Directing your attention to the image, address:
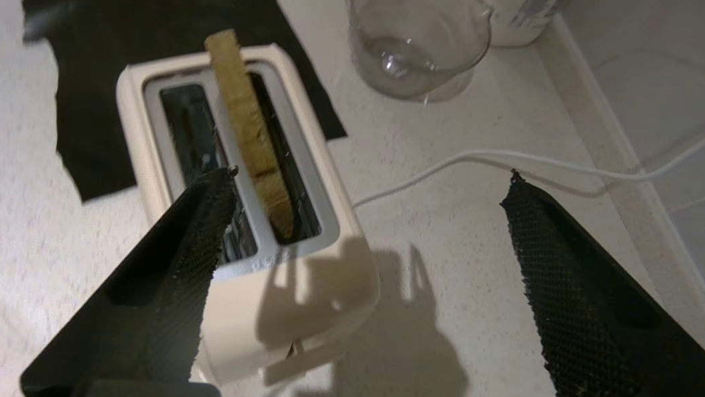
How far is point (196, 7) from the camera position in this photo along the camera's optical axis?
1.666 ft

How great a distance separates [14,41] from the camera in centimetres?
45.7

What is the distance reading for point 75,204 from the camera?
15.96 inches

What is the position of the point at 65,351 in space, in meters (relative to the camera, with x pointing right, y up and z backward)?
(-0.046, -0.025, -0.065)

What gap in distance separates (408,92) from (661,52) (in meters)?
0.289

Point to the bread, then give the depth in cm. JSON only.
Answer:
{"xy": [250, 143], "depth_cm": 23.3}

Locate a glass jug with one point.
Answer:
[417, 33]

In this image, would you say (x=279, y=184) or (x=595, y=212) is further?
(x=595, y=212)

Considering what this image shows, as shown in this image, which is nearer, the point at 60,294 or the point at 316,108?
the point at 60,294

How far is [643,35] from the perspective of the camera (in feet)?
1.729

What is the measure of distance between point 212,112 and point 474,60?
1.053ft

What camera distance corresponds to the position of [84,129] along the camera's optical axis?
0.434 m

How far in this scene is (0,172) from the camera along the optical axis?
0.400 m

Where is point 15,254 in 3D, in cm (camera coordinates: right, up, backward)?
(-31.3, -5.2, -37.3)

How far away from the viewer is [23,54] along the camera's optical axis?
45.4 centimetres

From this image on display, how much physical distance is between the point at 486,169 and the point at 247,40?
13.16 inches

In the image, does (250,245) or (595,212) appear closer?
(250,245)

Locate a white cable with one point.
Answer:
(474, 153)

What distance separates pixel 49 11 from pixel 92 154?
0.649ft

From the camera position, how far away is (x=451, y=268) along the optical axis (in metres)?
0.480
